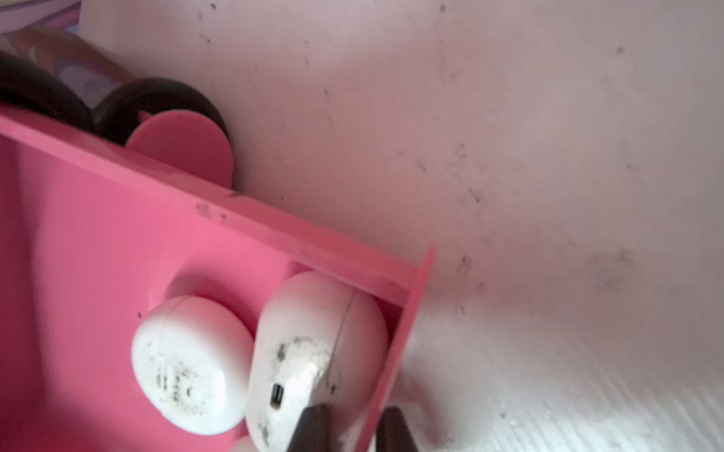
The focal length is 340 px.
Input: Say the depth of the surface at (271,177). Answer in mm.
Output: 171 millimetres
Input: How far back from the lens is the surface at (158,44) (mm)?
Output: 230 millimetres
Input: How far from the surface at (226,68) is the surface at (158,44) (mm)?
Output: 86 millimetres
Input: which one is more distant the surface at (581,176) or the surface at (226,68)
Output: the surface at (226,68)
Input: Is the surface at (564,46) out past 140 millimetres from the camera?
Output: no
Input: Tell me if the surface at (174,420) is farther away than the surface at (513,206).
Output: yes
